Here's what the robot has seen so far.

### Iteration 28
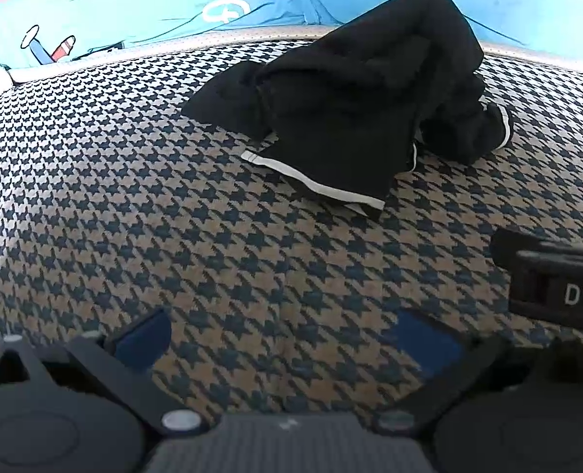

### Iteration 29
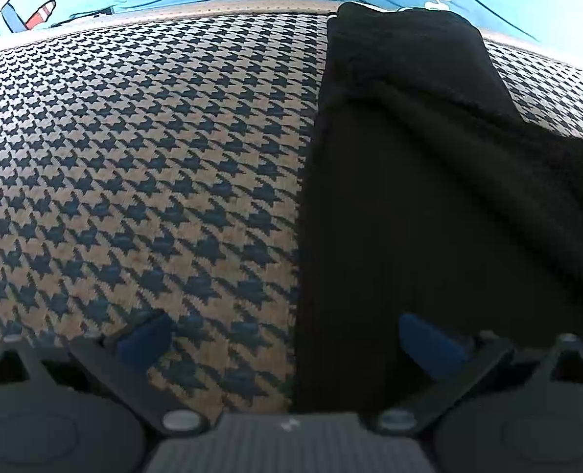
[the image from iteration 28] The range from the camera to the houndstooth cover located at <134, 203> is 29.0 cm.
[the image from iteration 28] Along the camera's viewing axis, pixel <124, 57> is 49.1 cm out.
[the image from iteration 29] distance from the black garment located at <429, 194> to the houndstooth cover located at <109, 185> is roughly 19.9 cm
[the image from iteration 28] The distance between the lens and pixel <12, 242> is 27.0 cm.
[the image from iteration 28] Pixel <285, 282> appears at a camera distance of 23.0 cm.
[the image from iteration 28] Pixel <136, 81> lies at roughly 43.6 cm from the camera.
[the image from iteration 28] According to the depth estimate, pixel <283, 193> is 28.4 cm from the camera.
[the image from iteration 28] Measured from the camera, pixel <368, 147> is 24.4 cm away.
